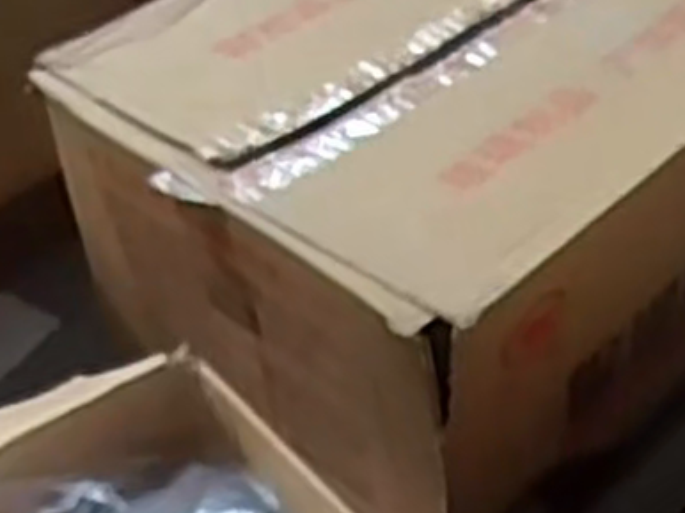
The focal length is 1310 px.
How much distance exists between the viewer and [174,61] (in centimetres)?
106.0

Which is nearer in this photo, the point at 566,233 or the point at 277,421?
the point at 566,233

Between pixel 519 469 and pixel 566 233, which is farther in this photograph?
pixel 519 469

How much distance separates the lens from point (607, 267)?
907 millimetres

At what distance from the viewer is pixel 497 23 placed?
1097 mm

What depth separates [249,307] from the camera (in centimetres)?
98.9

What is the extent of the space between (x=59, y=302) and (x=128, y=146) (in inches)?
17.61

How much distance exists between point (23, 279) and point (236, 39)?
1.408 ft

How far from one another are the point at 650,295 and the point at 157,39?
44.7 cm

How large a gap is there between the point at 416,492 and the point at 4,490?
31.0cm

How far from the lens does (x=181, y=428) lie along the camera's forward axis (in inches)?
31.63

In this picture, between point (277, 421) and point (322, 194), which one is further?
point (277, 421)

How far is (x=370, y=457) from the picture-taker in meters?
0.982

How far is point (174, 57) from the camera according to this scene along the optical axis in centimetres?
106.7

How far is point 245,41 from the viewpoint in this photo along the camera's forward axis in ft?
3.575

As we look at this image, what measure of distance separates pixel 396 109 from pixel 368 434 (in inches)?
9.67

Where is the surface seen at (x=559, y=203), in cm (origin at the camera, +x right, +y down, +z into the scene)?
(14.6, -3.5, 87.8)

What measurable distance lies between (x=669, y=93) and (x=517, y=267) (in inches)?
9.12

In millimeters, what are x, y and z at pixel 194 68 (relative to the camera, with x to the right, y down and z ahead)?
(-116, -147, 1050)

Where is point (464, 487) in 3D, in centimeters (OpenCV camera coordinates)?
(8.7, 16.5, 92.8)

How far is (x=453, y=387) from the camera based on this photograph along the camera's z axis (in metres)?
0.837
